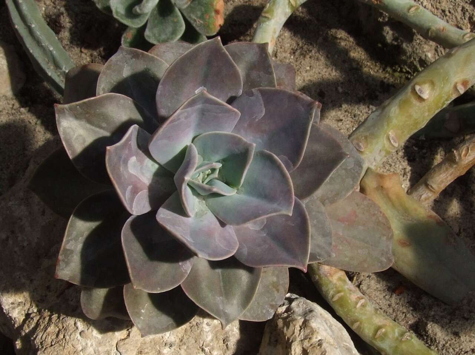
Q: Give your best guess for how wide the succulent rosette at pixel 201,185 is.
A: Edge to edge, the succulent rosette at pixel 201,185 spans 18.9 centimeters.
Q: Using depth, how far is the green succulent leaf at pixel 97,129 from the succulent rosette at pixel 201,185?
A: The segment joining the green succulent leaf at pixel 97,129 and the succulent rosette at pixel 201,185 has a length of 6.4 centimeters.
